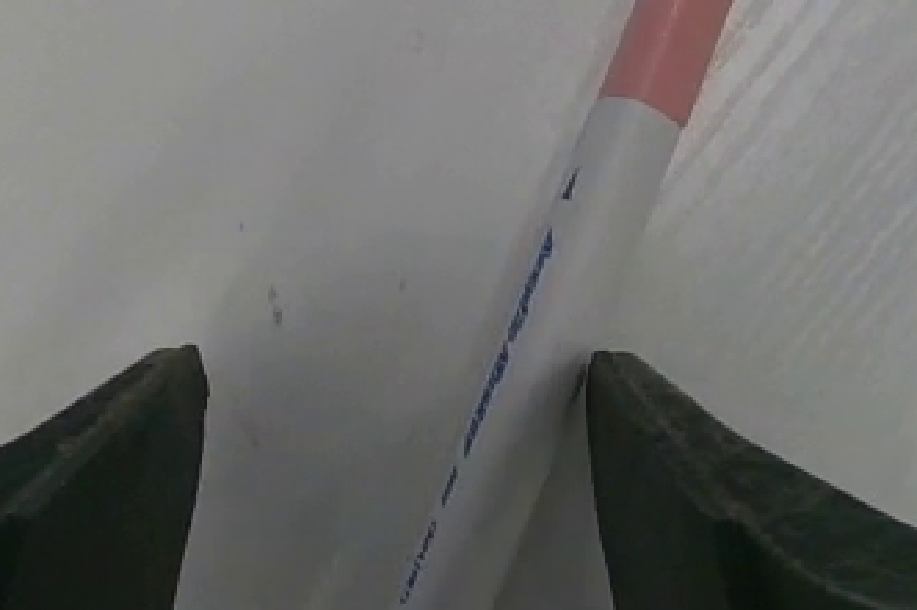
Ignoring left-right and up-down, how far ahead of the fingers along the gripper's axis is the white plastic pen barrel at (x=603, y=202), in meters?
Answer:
0.017 m
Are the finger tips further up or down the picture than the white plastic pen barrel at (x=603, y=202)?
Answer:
down
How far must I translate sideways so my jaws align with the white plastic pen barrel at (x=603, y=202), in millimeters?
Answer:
29 mm right
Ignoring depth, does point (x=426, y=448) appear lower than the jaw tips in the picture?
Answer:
yes
